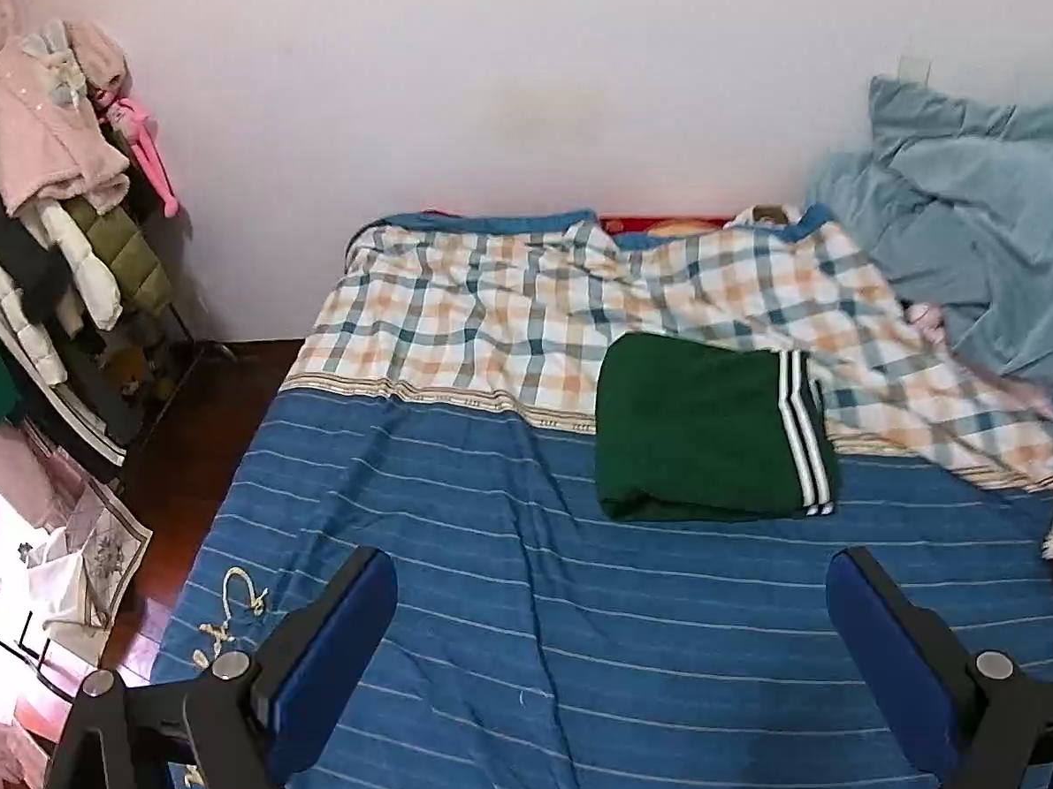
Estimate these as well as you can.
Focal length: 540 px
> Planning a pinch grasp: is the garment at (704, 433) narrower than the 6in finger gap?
Nope.
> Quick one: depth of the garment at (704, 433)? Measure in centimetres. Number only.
70
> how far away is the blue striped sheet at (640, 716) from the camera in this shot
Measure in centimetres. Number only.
50
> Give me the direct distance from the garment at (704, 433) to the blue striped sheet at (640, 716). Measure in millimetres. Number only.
365
